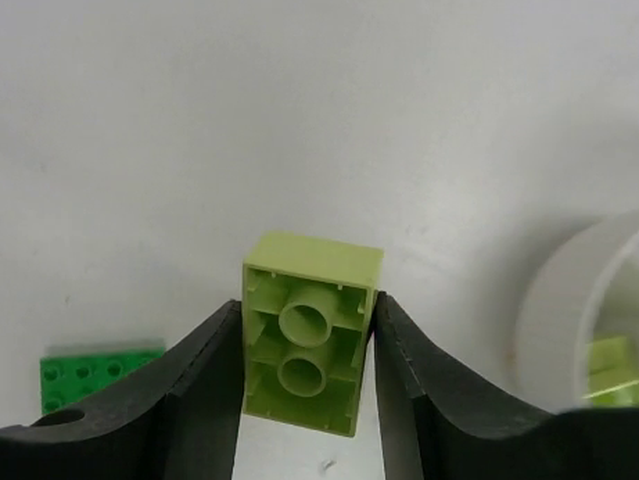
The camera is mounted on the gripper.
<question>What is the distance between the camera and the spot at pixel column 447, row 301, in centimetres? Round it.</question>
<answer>Around 29 centimetres.</answer>
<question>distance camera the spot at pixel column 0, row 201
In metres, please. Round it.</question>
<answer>Roughly 0.29 metres.</answer>
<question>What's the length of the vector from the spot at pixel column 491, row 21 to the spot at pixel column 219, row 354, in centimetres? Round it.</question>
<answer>I'd say 27 centimetres.</answer>
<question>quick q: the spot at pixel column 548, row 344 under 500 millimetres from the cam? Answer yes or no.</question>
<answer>yes</answer>
